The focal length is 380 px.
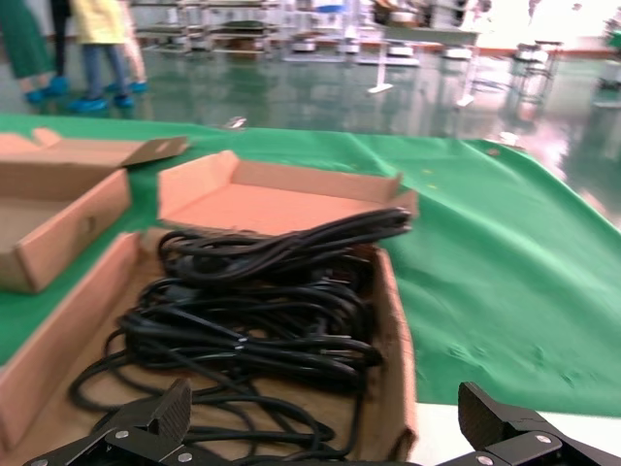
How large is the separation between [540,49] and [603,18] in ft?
3.206

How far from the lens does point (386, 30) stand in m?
2.871

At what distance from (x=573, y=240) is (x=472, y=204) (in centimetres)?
12.2

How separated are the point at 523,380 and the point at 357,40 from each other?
4.864m

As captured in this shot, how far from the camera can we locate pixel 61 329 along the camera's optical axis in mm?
267

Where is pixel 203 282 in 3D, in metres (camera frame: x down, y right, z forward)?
(0.039, -0.088, 0.305)

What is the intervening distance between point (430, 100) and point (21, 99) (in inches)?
147.17

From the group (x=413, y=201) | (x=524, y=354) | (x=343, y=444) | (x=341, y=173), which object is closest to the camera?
(x=343, y=444)

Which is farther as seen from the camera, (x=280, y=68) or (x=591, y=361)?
(x=280, y=68)

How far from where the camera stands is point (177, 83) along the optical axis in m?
3.904

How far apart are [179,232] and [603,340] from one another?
38.4 cm

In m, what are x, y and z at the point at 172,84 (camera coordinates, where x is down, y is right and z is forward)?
(-1.521, -1.424, 3.837)

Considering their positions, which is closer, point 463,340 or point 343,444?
point 343,444

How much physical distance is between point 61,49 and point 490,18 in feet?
11.787

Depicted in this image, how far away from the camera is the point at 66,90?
3570mm

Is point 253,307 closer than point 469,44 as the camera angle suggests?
Yes

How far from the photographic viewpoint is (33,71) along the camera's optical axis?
128.96 inches

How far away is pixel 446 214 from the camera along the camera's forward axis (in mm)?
480

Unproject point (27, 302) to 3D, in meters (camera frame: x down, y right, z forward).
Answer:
(0.062, -0.259, 0.342)

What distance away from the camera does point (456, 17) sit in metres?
2.742

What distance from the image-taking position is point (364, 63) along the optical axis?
448.7 cm

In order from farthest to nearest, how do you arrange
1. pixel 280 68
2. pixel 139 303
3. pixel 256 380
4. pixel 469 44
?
pixel 280 68, pixel 469 44, pixel 139 303, pixel 256 380

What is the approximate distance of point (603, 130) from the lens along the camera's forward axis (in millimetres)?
2786
